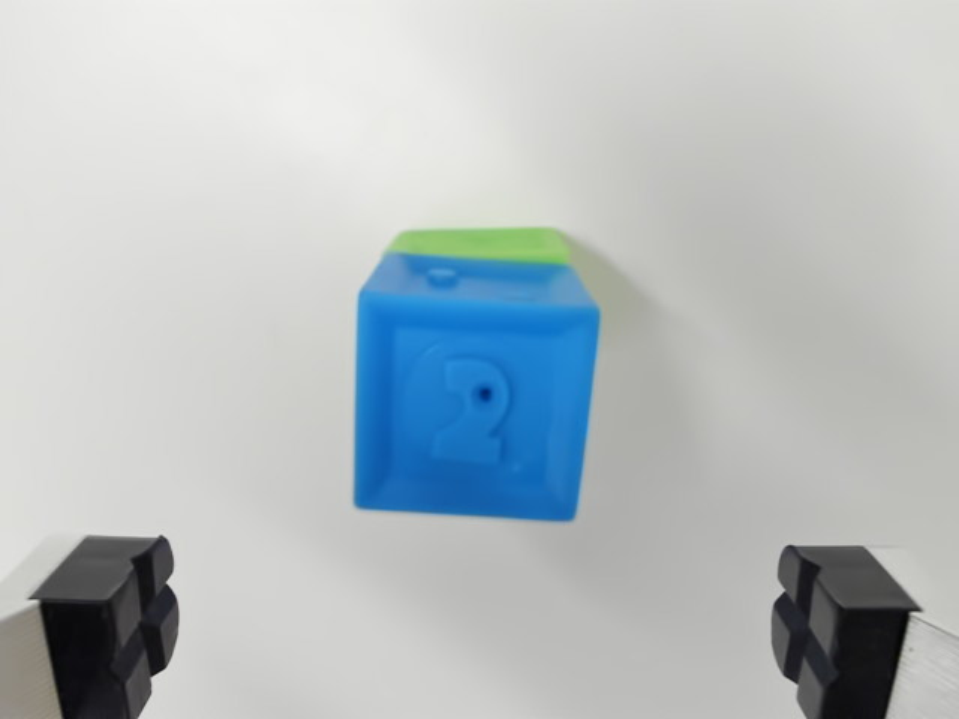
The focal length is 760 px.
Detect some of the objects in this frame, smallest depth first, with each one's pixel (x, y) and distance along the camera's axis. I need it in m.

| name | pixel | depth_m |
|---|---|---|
| blue toy block | [474, 378] | 0.173 |
| green toy block | [517, 244] | 0.236 |

